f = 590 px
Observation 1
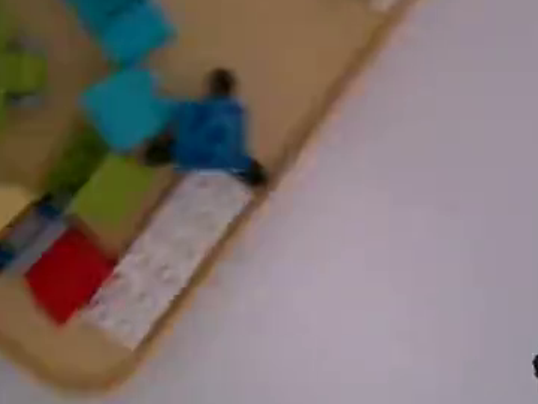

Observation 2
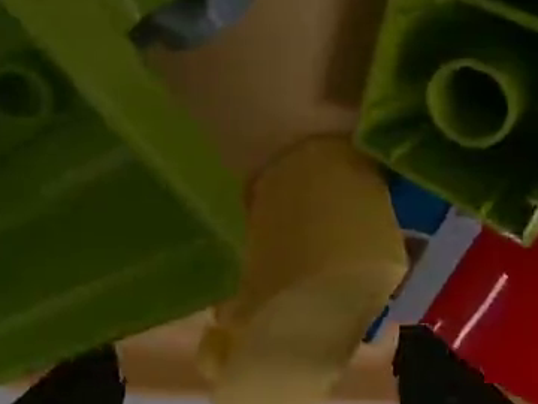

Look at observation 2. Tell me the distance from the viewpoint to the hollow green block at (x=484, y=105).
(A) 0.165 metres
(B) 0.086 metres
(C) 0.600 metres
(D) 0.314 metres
B

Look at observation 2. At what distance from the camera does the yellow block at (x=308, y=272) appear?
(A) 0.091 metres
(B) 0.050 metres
A

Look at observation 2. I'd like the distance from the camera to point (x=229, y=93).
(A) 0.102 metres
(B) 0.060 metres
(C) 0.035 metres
A

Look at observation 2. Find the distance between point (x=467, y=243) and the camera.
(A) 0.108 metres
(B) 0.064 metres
A

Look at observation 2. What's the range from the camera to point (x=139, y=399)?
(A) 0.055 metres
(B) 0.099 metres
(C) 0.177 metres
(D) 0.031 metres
C

